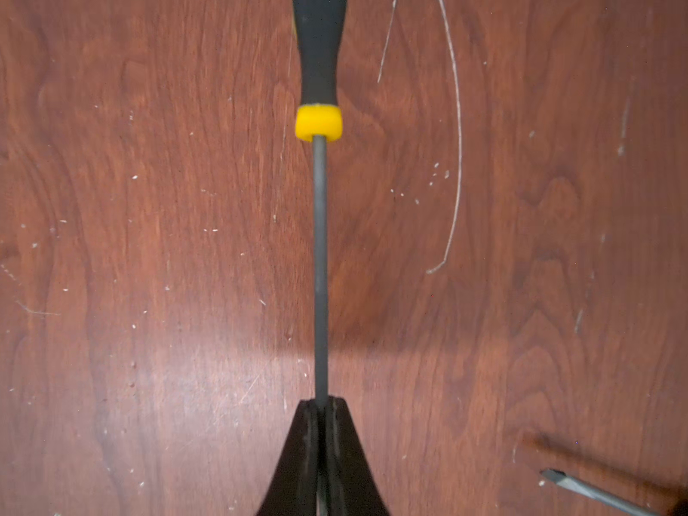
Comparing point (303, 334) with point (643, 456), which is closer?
point (303, 334)

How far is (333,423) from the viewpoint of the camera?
0.265 ft

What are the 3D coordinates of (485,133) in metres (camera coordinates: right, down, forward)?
(0.061, -0.051, 0.130)

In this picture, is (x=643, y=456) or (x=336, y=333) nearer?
(x=336, y=333)

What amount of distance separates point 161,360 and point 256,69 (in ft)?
0.42

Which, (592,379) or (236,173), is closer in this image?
(236,173)

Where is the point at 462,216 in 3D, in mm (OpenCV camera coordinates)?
(52, -17, 133)

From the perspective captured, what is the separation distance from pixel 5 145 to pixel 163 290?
0.09 m

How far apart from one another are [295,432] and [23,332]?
0.14m

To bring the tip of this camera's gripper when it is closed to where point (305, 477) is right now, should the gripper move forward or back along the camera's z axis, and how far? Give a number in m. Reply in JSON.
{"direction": "back", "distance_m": 0.035}

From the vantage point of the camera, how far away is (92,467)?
0.13 m

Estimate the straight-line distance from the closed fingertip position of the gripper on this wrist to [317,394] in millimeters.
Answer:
17

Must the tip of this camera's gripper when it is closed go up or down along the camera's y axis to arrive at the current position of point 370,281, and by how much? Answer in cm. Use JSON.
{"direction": "up", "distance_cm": 3.9}

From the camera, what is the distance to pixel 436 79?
12.6cm

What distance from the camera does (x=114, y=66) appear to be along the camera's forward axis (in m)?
0.12

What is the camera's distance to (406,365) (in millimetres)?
139

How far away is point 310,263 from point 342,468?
3.03 inches

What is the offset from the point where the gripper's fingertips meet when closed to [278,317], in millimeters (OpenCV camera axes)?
(-24, -24, 36)

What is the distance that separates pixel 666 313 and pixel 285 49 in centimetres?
20.7

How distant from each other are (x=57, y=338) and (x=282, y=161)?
0.425 ft

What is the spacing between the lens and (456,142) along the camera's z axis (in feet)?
0.42

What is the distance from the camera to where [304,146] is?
0.12 metres

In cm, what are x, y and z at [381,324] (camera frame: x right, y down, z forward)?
(1.7, 2.8, 13.5)

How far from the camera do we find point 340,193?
0.13 meters

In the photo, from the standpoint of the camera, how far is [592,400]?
14.9 cm
